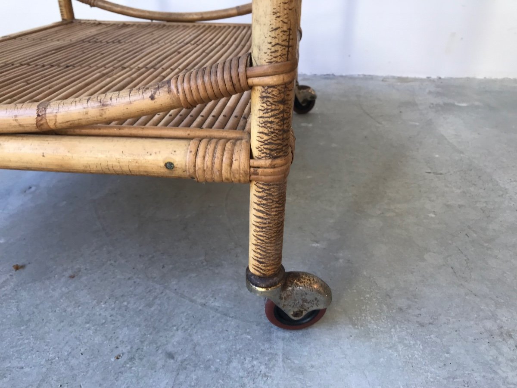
- the caster wheel @ x=287, y=320 observed depth: 47.4 centimeters.
- the spot at pixel x=29, y=158 depth: 42.2 centimeters.
- sensor-to-brass caster housing @ x=291, y=292 distance: 45.5 centimeters.
- the brass caster housing @ x=291, y=292 to the spot at pixel x=29, y=158 straight line: 21.2 centimeters.
